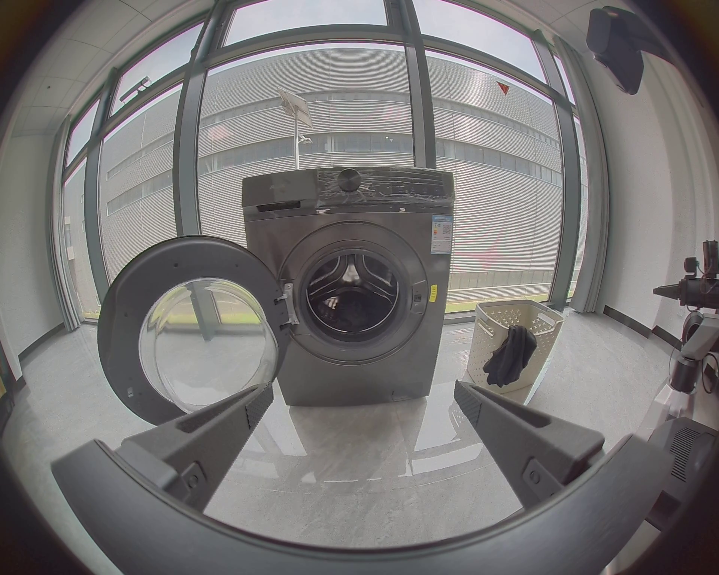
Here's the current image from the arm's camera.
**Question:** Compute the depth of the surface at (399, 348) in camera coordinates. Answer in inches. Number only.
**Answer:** 24.6

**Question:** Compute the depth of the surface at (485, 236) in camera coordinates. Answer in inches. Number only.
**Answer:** 45.7

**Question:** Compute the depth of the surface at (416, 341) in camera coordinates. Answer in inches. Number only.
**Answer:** 24.4

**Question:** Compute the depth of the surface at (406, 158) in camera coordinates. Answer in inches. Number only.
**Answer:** 40.0

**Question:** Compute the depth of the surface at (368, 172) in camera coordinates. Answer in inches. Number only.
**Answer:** 18.0

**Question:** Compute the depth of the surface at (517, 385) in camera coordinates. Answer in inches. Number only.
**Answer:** 25.8

